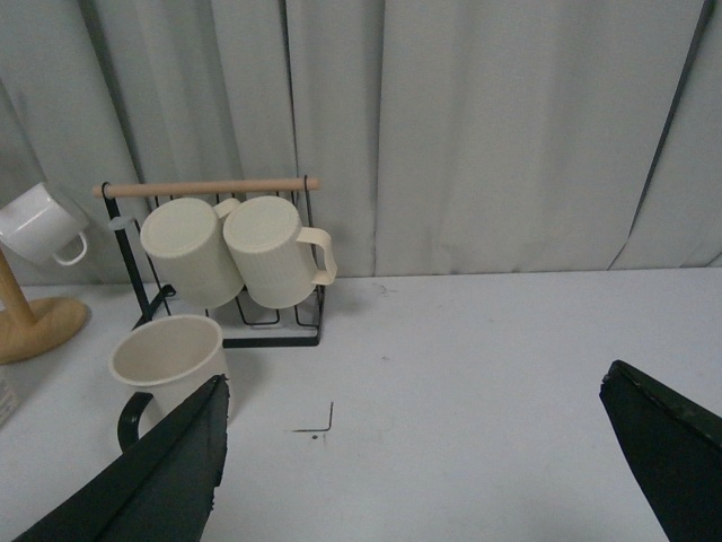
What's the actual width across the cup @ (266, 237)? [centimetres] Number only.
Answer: 8.9
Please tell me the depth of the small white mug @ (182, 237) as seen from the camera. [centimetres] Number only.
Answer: 42.6
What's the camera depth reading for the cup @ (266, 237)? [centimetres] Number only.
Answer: 42.5
